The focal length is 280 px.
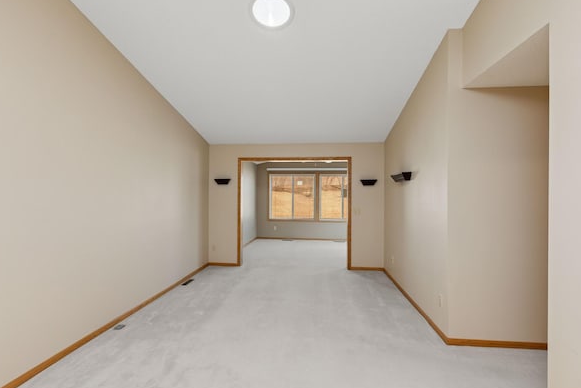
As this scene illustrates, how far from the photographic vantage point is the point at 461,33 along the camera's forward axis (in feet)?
7.68

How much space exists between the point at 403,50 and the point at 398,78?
0.44 metres

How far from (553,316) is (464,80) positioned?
5.80 feet

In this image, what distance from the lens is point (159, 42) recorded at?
265 centimetres

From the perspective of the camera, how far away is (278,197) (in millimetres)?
8804

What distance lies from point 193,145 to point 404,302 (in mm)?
3696

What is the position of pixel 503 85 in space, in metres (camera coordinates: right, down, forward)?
(1.68, -0.85, 2.23)

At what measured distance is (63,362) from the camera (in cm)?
203

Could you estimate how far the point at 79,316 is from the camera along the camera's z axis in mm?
2278

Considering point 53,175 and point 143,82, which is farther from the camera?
point 143,82

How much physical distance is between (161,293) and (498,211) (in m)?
3.68

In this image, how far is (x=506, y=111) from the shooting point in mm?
2258

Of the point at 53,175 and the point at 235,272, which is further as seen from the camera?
the point at 235,272

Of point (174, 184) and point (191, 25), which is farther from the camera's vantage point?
point (174, 184)

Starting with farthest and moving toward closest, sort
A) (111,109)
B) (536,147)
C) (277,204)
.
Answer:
(277,204) → (111,109) → (536,147)

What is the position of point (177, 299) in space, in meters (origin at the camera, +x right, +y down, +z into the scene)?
(-1.37, 1.28, 3.36)

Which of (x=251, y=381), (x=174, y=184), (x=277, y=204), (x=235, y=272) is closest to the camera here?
(x=251, y=381)

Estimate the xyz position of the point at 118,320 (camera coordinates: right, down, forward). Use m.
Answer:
(-1.68, 1.24, 2.71)

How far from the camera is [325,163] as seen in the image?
840 cm

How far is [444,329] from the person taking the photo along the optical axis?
7.76ft

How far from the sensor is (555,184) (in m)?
1.40

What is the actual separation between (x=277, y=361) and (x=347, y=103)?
296cm

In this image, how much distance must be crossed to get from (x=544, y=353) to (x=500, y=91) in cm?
209
